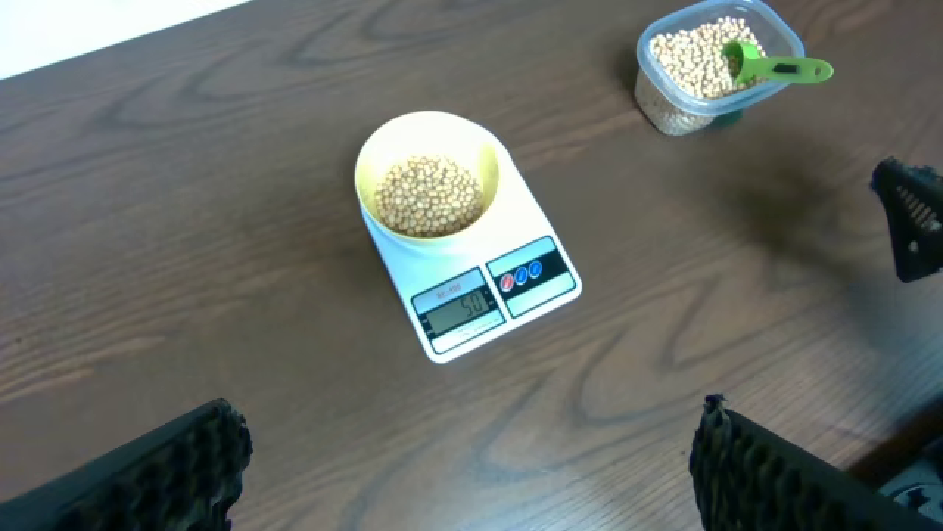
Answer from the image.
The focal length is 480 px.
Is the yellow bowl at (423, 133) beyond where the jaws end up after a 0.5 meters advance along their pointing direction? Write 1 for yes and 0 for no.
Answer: 0
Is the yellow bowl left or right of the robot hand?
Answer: left
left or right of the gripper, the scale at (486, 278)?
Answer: right
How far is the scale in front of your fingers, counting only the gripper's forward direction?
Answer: about 0.306 meters
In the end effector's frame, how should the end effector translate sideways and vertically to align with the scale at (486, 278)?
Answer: 0.010 meters right / 0.124 meters down
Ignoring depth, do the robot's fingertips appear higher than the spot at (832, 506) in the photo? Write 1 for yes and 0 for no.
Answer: 1
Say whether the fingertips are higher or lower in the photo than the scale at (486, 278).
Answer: lower
